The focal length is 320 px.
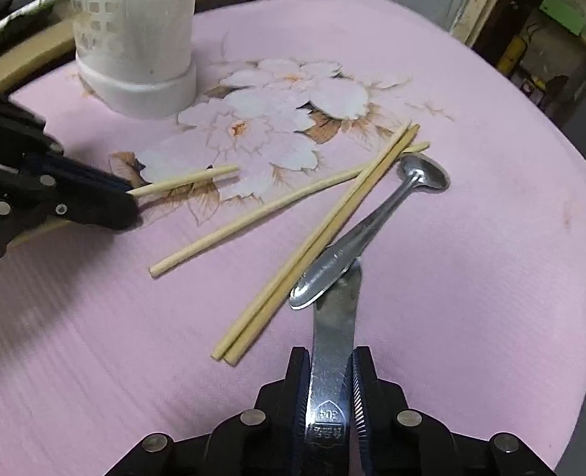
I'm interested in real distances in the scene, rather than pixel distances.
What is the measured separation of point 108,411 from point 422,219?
171 millimetres

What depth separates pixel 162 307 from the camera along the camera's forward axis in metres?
0.121

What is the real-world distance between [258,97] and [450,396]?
0.202 meters

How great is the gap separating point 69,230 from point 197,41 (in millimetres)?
213

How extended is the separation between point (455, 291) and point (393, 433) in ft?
0.290

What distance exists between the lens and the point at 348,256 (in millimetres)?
139

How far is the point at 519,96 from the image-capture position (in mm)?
290

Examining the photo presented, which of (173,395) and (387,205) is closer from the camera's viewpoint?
(173,395)

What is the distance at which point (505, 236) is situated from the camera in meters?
0.161

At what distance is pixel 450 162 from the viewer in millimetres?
191

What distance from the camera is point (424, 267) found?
14.1 centimetres

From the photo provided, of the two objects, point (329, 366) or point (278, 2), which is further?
point (278, 2)

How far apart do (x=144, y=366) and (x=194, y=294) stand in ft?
0.118

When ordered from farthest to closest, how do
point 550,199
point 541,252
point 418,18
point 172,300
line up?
point 418,18 → point 550,199 → point 541,252 → point 172,300

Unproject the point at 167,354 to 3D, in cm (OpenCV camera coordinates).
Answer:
(-4.9, 4.3, 11.0)

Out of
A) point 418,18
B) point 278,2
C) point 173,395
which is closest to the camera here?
point 173,395

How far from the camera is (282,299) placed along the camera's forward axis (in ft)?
0.421

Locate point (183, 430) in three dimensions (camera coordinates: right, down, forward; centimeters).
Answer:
(-4.1, 6.7, 9.5)

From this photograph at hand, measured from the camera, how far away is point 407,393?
10.7 centimetres

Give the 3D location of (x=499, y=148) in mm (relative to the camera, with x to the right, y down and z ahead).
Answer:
(165, -79, 214)

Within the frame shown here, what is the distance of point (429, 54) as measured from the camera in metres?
0.286

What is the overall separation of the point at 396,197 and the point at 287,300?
8.1 centimetres

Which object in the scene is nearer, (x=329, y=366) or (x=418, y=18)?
(x=329, y=366)
